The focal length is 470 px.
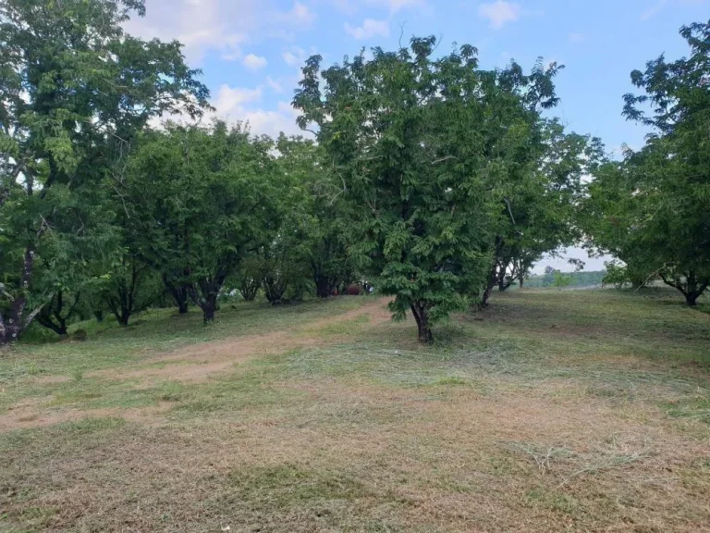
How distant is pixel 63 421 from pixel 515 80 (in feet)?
51.2

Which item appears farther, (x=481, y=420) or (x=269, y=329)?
(x=269, y=329)

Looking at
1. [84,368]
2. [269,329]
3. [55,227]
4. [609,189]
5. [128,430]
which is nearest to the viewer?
[128,430]

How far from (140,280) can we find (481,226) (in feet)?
46.0

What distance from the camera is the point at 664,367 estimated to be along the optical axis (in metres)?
7.01

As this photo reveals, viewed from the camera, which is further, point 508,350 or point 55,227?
point 55,227

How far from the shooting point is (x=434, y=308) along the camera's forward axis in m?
8.46

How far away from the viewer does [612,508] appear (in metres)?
2.90

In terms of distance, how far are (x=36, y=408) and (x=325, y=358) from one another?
4157 millimetres

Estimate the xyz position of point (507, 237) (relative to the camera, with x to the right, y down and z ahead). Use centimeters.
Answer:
(441, -84, 1352)

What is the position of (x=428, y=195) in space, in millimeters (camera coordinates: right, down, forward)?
(1386, -1333, 8789)

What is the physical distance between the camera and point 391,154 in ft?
27.5

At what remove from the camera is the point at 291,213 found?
15.1m

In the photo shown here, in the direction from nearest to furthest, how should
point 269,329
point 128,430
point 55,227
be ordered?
point 128,430 < point 55,227 < point 269,329

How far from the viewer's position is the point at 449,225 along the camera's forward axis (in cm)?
829

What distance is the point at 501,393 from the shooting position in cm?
562

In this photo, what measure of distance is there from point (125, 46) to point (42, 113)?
2.36m

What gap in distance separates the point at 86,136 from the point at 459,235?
8384 millimetres

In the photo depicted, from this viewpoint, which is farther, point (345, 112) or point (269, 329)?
point (269, 329)

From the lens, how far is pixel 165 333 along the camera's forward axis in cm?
1299

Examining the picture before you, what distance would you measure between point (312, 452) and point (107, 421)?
2.44 metres

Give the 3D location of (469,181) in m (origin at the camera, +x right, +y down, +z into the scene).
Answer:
(2.02, -1.50, 8.26)

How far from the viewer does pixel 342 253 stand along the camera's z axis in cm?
1967
